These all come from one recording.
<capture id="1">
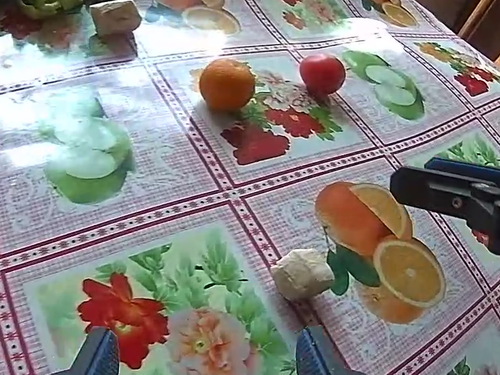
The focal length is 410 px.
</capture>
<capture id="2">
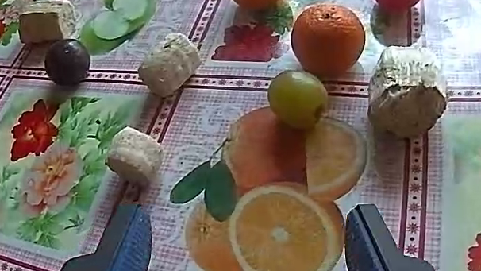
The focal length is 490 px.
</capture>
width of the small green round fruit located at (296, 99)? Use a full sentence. The small green round fruit located at (296, 99) has a width of 2.7 cm.
